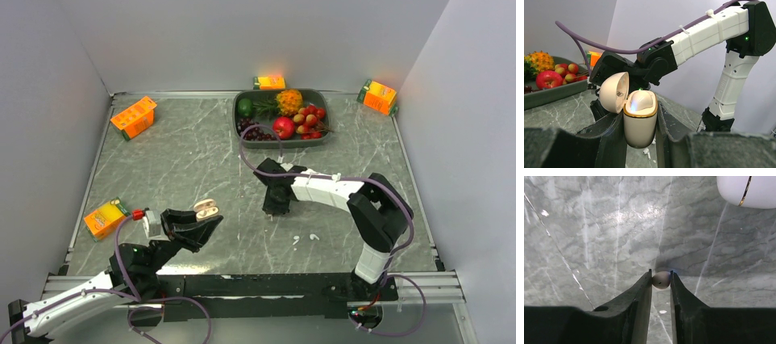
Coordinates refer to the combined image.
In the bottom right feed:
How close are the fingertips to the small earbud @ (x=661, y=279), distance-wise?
0.3 cm in a straight line.

